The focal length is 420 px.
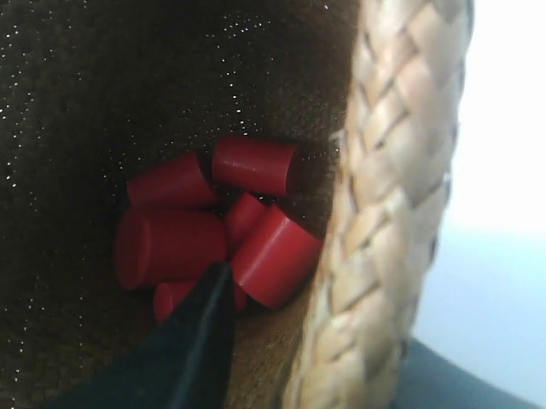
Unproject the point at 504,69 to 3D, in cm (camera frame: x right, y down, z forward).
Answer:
(22.2, -11.3, 40.6)

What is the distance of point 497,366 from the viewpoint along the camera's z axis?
0.284 meters

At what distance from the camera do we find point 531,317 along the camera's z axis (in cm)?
29.6

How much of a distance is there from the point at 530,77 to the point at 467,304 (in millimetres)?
233

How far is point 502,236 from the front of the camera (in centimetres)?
32.5

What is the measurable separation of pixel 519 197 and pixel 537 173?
1.15 inches

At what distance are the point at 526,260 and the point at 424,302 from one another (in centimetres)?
8.3

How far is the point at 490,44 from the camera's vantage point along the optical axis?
0.424 meters

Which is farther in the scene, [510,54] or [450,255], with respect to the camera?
[510,54]

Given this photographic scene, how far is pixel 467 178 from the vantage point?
1.154ft

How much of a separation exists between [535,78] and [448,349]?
0.883 feet

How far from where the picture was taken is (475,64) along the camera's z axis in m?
0.412

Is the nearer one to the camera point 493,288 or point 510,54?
point 493,288

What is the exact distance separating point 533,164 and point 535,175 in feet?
0.036

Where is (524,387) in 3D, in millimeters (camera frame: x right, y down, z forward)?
(164, 131, 276)

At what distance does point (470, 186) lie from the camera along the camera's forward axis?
1.142 ft

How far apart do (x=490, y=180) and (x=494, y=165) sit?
1.5cm

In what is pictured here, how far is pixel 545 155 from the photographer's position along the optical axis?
1.166 feet

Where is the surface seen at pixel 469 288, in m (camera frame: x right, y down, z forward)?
(0.144, 0.074, 0.309)

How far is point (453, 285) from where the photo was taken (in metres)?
0.312

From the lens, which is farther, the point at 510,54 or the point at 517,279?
the point at 510,54
